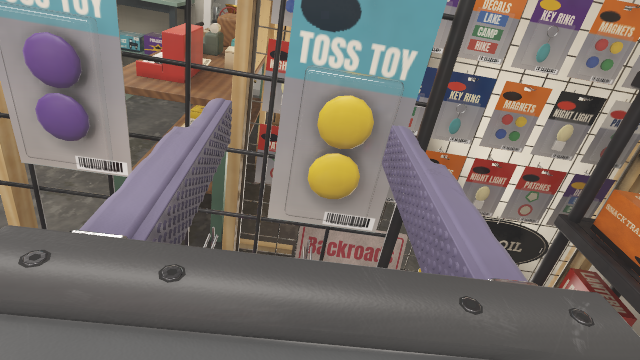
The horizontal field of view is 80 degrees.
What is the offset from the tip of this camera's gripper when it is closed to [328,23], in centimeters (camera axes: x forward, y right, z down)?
(2.7, 1.0, -7.1)

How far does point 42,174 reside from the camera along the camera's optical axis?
92.07 inches

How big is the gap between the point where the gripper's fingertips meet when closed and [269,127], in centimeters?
15.8

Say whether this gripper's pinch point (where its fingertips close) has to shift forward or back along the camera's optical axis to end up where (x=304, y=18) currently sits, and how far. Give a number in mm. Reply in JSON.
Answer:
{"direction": "forward", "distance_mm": 25}

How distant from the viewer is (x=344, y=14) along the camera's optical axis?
0.231 meters

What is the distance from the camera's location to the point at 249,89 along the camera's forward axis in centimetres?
120.1

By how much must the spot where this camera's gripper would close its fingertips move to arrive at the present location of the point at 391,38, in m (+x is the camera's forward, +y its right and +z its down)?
(0.031, 0.050, -0.063)

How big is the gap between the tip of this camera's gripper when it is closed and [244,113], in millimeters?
1036

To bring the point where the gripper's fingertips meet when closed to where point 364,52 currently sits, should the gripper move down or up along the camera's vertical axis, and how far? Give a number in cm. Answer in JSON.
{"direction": "up", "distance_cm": 5.6}

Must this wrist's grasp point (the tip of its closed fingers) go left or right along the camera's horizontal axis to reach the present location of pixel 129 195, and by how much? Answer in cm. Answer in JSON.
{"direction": "left", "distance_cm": 4.9}

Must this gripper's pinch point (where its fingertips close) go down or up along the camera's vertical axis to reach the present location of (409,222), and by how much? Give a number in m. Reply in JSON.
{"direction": "down", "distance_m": 0.043}

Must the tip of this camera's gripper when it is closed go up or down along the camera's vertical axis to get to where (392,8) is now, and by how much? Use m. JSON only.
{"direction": "up", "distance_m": 0.078}

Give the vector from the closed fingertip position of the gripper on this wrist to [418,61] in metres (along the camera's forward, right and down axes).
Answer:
(0.038, 0.069, -0.051)

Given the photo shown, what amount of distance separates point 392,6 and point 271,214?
0.175 m

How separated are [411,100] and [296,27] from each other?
9.0cm

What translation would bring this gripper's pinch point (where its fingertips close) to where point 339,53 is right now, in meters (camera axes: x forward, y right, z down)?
(0.036, 0.018, -0.056)

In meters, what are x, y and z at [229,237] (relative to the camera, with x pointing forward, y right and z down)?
(1.425, -0.340, 0.216)

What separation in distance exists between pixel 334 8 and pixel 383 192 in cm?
13.8

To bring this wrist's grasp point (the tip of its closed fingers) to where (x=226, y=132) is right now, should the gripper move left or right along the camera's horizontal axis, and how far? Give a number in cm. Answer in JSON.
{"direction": "left", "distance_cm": 4.1}

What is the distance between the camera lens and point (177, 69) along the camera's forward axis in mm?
1759
